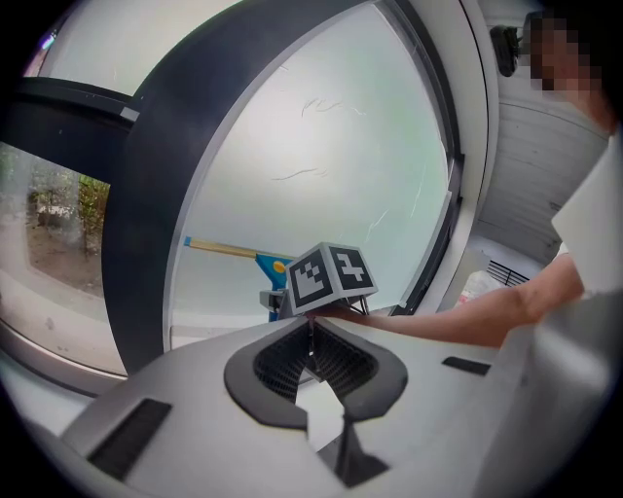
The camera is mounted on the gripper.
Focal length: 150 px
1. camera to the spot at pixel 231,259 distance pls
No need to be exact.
Approximately 0.27 m
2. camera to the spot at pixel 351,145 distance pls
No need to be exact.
Approximately 0.33 m
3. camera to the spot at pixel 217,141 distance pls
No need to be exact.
Approximately 0.18 m
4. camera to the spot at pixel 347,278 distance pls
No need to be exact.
Approximately 0.15 m
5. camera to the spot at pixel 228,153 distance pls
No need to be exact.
Approximately 0.20 m
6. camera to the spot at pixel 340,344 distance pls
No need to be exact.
Approximately 0.07 m
